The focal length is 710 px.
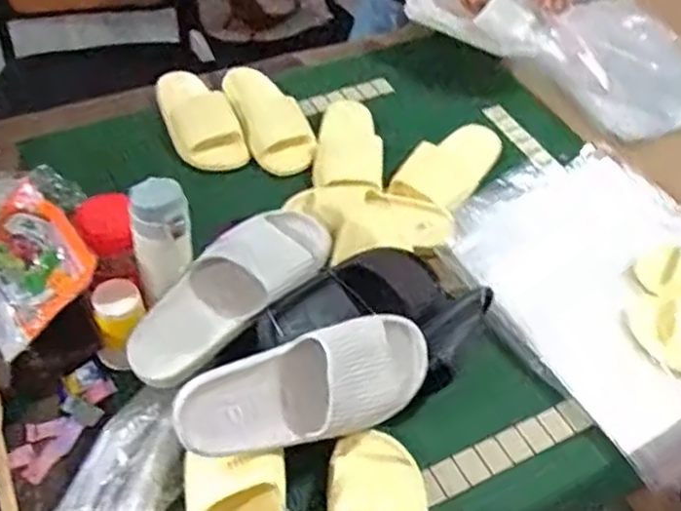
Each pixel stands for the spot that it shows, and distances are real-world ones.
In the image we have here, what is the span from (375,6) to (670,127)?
0.613 metres

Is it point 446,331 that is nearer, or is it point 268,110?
point 446,331

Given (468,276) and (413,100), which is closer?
(468,276)

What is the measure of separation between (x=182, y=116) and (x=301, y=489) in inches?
24.15

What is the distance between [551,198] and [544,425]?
0.391 meters

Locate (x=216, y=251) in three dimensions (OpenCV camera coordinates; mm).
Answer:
(-143, -5, 808)

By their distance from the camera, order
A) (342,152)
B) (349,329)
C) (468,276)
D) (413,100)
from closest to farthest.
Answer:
(349,329), (468,276), (342,152), (413,100)

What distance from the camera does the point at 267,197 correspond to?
44.08 inches

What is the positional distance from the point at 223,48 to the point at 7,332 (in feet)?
4.039

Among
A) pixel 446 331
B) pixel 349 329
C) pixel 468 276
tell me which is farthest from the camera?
pixel 468 276

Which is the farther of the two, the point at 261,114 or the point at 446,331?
the point at 261,114

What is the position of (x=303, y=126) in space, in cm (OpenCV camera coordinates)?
(-6.0, -20.8, 113.7)

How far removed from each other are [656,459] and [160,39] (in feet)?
5.084

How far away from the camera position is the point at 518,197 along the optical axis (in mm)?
1113

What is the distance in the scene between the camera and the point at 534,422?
86.7cm

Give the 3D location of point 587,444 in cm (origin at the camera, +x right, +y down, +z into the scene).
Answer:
(29.0, 22.1, 84.8)

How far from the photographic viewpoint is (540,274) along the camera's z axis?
3.243ft

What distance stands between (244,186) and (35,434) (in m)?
0.497

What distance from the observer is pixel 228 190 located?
1114 millimetres

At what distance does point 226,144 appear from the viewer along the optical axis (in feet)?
3.634

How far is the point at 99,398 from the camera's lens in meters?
0.827

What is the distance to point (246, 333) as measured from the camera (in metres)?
0.784

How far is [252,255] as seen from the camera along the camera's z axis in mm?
800
